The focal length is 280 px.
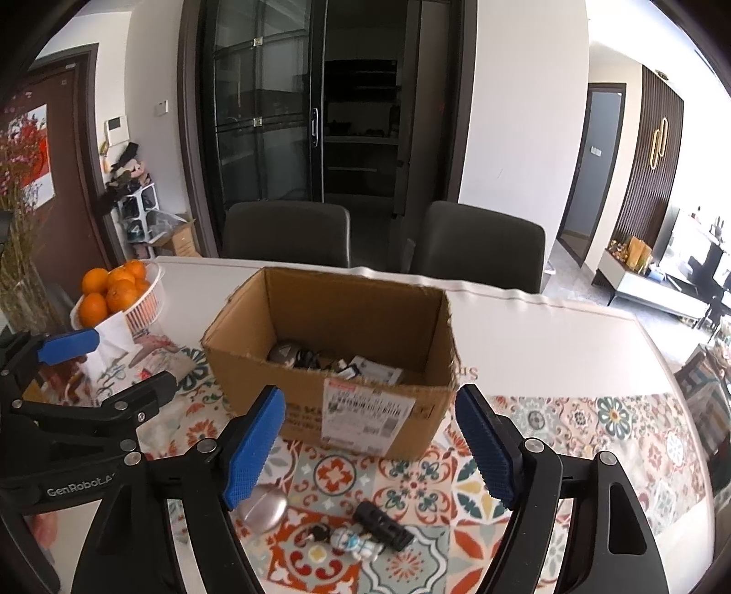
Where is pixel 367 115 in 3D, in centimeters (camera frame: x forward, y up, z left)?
(274.0, 236.6, 2.9)

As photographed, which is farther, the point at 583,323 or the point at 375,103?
the point at 375,103

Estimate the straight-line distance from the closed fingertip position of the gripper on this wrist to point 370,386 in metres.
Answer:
0.09

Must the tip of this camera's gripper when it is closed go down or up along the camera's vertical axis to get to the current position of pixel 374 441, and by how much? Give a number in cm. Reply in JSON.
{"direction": "down", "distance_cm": 9.5}

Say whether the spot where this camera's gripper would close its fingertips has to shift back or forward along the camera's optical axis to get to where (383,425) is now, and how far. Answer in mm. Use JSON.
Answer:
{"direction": "forward", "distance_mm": 119}

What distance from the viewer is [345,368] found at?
36.4 centimetres

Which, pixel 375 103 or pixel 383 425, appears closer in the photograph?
pixel 383 425

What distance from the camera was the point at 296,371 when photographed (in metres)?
0.22

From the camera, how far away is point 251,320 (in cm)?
33.5

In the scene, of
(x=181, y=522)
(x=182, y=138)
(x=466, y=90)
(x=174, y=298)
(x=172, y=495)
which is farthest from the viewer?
(x=182, y=138)

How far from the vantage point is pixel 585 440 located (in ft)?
1.01

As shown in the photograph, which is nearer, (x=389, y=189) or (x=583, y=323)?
(x=583, y=323)

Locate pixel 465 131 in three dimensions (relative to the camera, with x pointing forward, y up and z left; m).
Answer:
(1.035, 0.838, -0.440)

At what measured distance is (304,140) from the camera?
125.3 centimetres

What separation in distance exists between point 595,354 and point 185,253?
2.07 m

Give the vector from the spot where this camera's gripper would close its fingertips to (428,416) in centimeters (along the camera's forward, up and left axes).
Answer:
(9.9, -5.1, -5.0)

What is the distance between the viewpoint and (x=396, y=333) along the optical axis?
366 mm

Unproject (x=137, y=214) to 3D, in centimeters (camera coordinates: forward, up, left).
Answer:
(126.2, 63.9, 148.5)

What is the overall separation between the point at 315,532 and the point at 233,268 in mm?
596

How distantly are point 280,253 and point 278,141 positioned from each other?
1.01 m

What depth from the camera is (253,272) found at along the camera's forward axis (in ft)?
2.03

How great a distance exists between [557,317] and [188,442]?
2.386 feet

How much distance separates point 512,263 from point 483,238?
114mm

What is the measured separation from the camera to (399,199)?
156.0 cm

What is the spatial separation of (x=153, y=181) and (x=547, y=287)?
10.163ft

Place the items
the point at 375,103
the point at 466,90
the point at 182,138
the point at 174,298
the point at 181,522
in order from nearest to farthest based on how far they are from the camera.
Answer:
the point at 181,522, the point at 174,298, the point at 466,90, the point at 182,138, the point at 375,103

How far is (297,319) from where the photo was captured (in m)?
0.38
